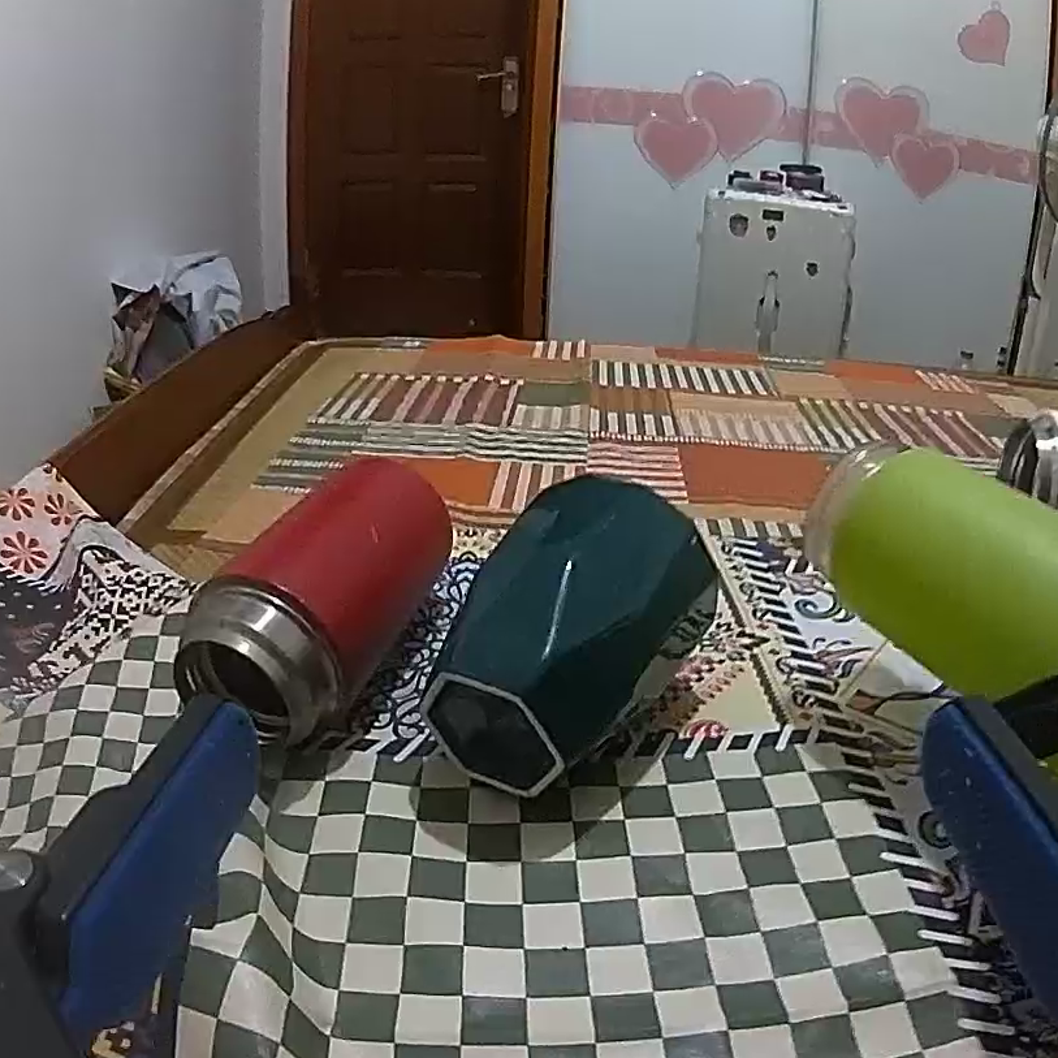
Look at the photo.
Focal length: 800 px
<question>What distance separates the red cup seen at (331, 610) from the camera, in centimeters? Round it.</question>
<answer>22 cm</answer>
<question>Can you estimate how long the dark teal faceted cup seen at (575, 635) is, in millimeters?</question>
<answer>101 mm</answer>
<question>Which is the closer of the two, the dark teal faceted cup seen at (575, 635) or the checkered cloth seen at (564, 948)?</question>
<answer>the checkered cloth</answer>
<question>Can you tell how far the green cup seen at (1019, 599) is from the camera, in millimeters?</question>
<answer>190 mm</answer>
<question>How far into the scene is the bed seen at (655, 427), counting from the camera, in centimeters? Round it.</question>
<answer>105 cm</answer>
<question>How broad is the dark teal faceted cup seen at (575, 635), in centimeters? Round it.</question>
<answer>6 cm</answer>
